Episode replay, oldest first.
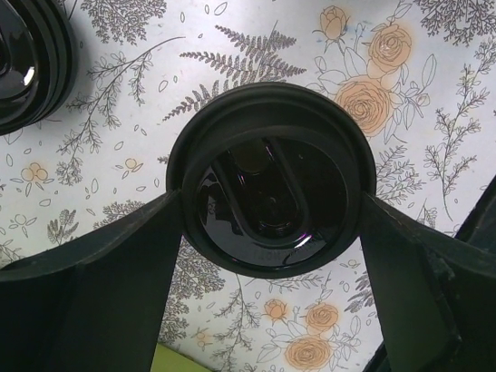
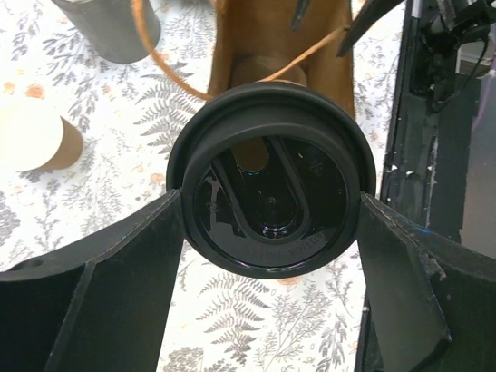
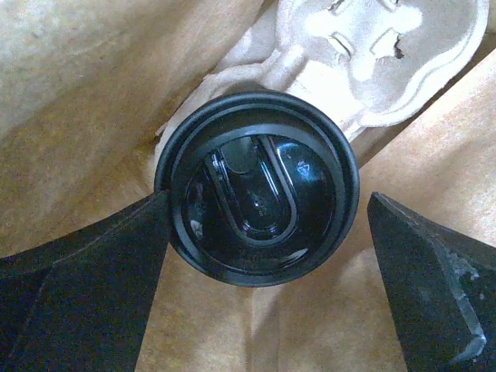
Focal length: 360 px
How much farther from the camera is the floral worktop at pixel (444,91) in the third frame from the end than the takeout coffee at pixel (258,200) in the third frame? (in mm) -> 89
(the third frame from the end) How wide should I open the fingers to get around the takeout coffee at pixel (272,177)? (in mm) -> 80
